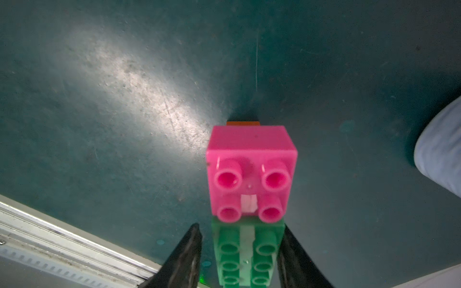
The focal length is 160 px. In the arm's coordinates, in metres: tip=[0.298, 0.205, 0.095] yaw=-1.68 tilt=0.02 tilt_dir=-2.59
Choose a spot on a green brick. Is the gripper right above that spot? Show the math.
Green brick: pixel (247, 240)
Spot straight below the gripper: (233, 234)
Gap right in the image ≈ 0.006 m
Gap up in the image ≈ 0.015 m, ignoring height (the point only appears below the landing spot because of the viewpoint)
Image right, in the arm's axes = (cos(yaw), sin(yaw)) = (cos(-1.68), sin(-1.68)) = (-0.109, -0.994)
Image up, in the arm's axes = (-sin(yaw), cos(yaw)) = (0.994, -0.109)
Move = gap right × image right + gap up × image up = 0.006 × (-0.109, -0.994) + 0.015 × (0.994, -0.109) = (0.014, -0.008) m
New position = tip + move = (0.298, 0.205) + (0.014, -0.008) = (0.312, 0.197) m
Length of the move = √(0.014² + (-0.008)²) = 0.016 m
Lined up (within 0.02 m)? 0.016 < 0.02, so yes
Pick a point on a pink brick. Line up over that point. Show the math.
Pink brick: pixel (252, 154)
Spot straight below the gripper: (233, 234)
Gap right in the image ≈ 0.007 m
Gap up in the image ≈ 0.057 m
Image right, in the arm's axes = (cos(yaw), sin(yaw)) = (cos(-1.68), sin(-1.68)) = (-0.109, -0.994)
Image up, in the arm's axes = (-sin(yaw), cos(yaw)) = (0.994, -0.109)
Move = gap right × image right + gap up × image up = 0.007 × (-0.109, -0.994) + 0.057 × (0.994, -0.109) = (0.056, -0.013) m
New position = tip + move = (0.298, 0.205) + (0.056, -0.013) = (0.354, 0.192) m
Length of the move = √(0.056² + (-0.013)²) = 0.057 m
Lined up already (within 0.02 m)? 0.057 ≥ 0.02, so no
